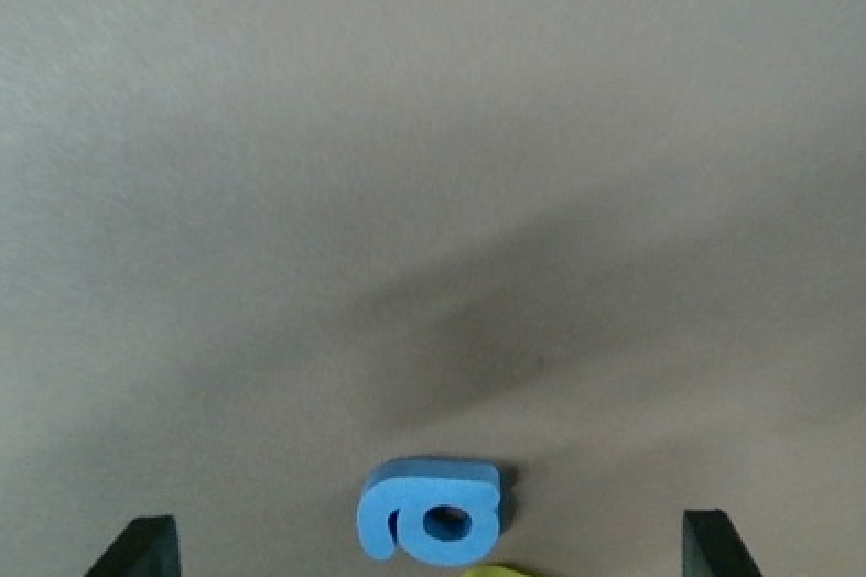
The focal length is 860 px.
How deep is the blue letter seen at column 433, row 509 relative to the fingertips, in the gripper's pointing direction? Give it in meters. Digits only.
0.034
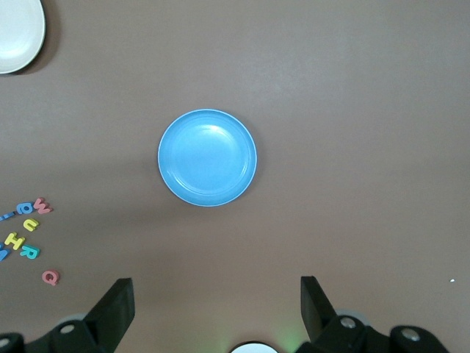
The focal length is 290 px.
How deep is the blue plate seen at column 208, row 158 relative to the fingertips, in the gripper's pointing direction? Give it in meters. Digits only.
0.433
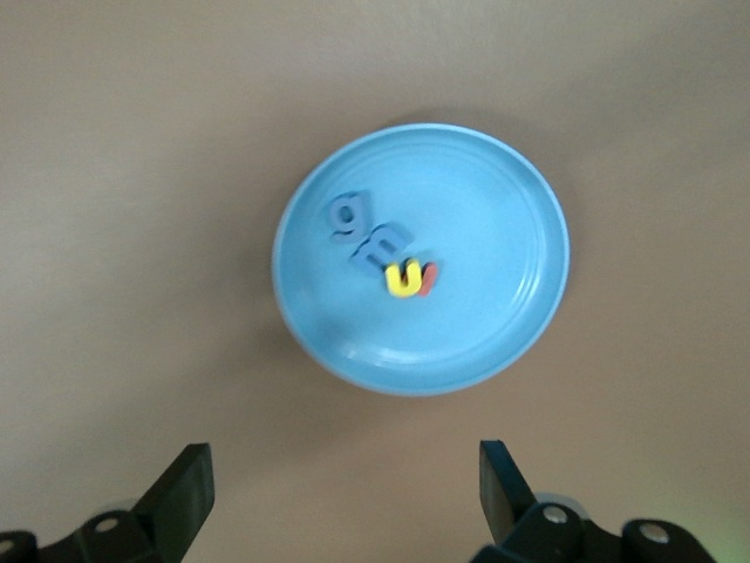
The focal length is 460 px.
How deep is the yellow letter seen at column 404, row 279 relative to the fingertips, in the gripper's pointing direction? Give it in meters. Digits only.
0.170
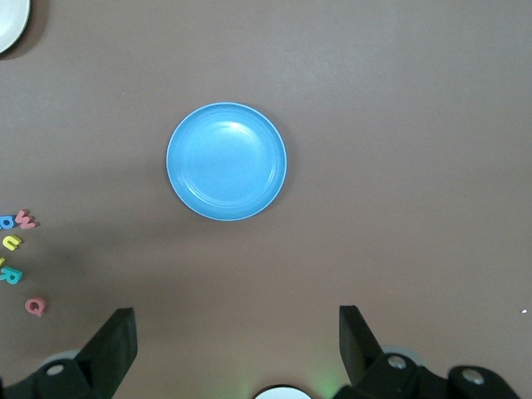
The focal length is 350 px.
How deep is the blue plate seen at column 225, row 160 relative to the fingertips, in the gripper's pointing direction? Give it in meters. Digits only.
0.434
